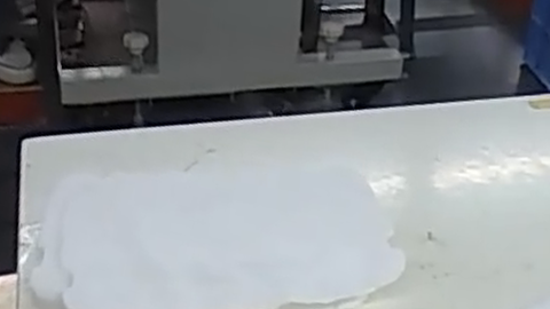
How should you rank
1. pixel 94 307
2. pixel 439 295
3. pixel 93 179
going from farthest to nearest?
pixel 93 179, pixel 439 295, pixel 94 307

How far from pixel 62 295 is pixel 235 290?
0.309 feet

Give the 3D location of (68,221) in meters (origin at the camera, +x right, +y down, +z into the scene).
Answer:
(-0.127, 0.041, 0.545)

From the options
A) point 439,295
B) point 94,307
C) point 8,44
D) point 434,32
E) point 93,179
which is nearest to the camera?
point 94,307

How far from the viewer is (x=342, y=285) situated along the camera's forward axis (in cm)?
49.7

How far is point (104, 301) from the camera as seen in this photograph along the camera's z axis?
47.5 centimetres

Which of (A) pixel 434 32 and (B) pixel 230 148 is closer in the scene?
(B) pixel 230 148

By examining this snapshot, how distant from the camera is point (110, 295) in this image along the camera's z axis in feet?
1.577

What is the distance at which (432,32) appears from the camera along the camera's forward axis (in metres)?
2.639

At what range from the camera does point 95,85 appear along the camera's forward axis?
2.065 meters

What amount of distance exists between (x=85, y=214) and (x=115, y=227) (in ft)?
0.082

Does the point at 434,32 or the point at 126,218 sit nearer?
the point at 126,218

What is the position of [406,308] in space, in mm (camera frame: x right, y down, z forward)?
(76, 89, 509)

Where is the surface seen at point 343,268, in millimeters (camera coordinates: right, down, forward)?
(40, 66, 509)

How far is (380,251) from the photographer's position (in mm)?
525

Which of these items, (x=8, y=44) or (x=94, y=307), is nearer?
(x=94, y=307)

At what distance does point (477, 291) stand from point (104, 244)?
22.3 centimetres

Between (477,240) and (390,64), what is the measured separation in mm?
1639

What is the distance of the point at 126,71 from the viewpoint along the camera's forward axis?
6.720 ft

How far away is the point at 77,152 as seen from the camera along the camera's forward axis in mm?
624

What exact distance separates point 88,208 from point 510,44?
6.836 feet

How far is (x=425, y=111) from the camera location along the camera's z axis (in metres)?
0.700

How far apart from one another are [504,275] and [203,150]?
0.755ft
